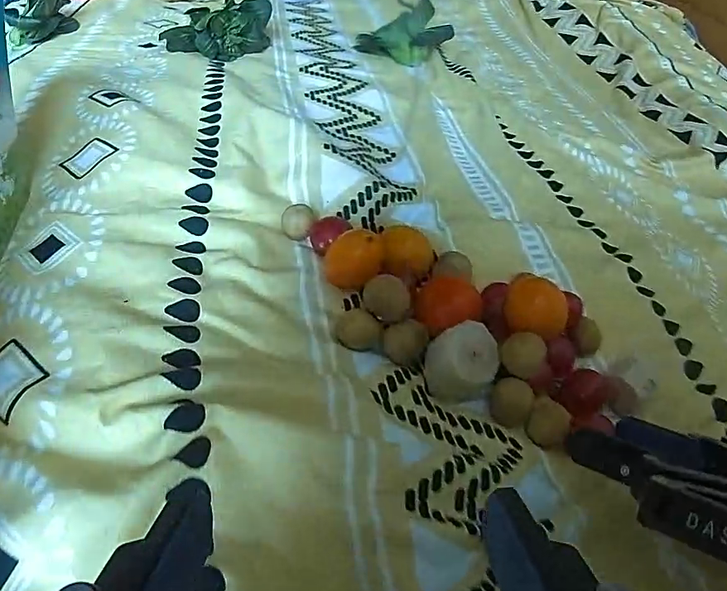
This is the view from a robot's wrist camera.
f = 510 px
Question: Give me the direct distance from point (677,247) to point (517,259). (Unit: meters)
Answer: 0.209 m

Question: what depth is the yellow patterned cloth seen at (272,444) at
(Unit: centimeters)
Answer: 20.1 cm

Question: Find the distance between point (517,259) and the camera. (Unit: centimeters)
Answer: 34.1 cm

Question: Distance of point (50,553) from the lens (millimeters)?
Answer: 149 mm

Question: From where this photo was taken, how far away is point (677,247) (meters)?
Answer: 0.418 m

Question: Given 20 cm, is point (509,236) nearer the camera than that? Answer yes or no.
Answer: no

